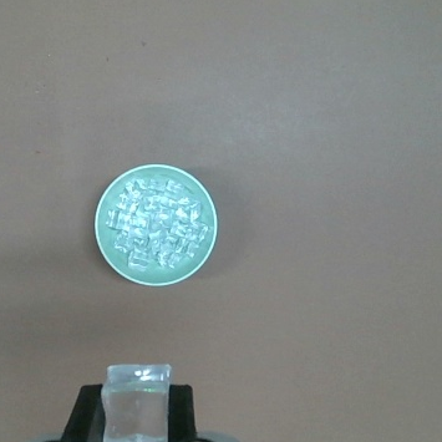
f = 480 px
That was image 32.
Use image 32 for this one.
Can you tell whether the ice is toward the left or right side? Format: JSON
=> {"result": "left"}
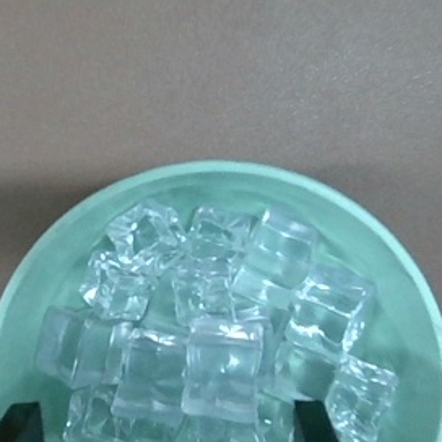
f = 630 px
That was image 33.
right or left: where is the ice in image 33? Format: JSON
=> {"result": "right"}
